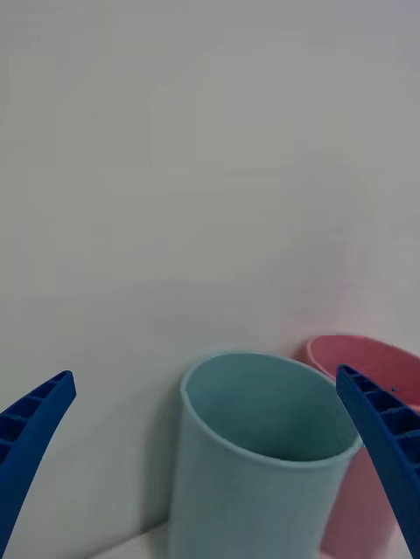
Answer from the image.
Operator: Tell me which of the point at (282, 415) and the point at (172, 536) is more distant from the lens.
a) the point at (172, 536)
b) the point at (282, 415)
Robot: b
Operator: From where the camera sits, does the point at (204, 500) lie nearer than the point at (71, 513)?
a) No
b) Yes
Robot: b
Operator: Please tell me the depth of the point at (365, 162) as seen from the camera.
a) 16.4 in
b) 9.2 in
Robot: a
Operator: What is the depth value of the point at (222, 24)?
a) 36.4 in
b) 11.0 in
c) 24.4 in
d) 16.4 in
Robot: b
